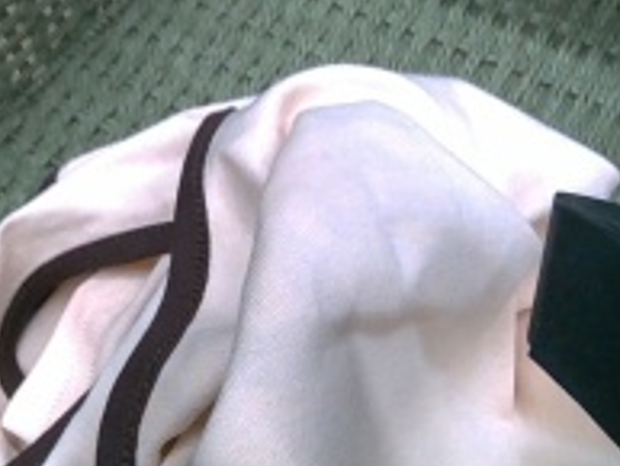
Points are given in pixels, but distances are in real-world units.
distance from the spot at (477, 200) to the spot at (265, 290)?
5.8 centimetres

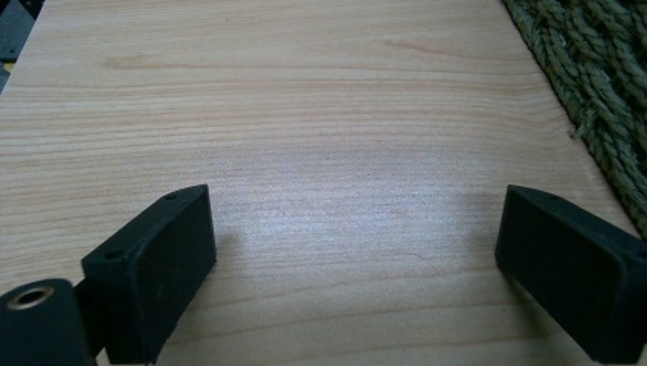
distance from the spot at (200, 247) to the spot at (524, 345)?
8.9 centimetres

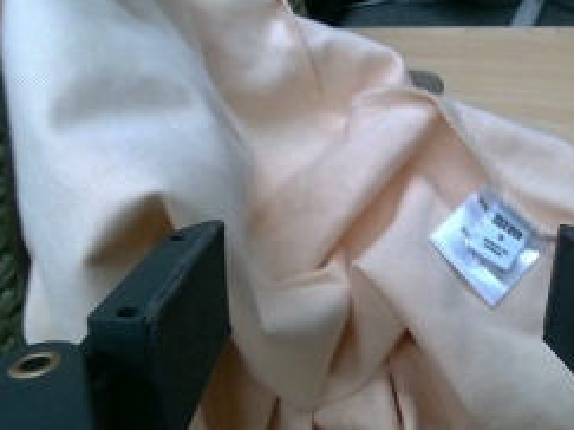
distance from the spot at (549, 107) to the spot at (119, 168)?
25.6 centimetres

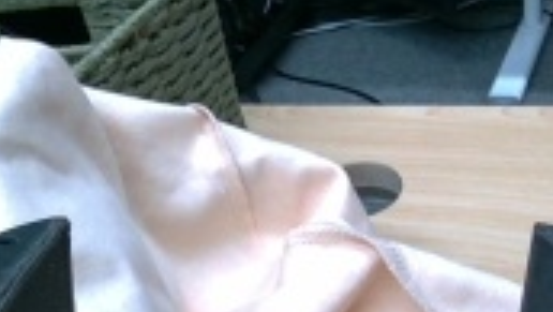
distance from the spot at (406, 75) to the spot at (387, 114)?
132.0 centimetres

